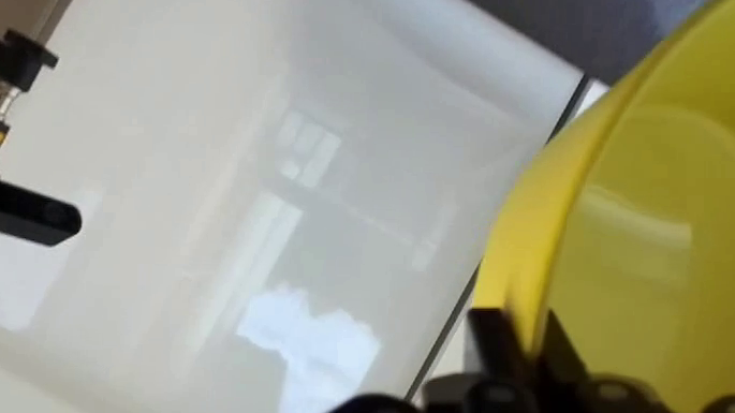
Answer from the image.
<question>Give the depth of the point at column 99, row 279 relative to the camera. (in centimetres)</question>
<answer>about 161.1 centimetres</answer>
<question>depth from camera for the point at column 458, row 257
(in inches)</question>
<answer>about 64.7 inches</answer>
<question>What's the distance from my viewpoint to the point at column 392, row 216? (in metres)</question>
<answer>about 1.639 metres</answer>
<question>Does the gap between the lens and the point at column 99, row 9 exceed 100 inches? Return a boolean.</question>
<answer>false</answer>
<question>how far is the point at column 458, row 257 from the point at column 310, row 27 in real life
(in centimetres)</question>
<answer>about 56.2 centimetres</answer>
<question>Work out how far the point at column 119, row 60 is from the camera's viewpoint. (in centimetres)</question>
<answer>about 163.6 centimetres</answer>
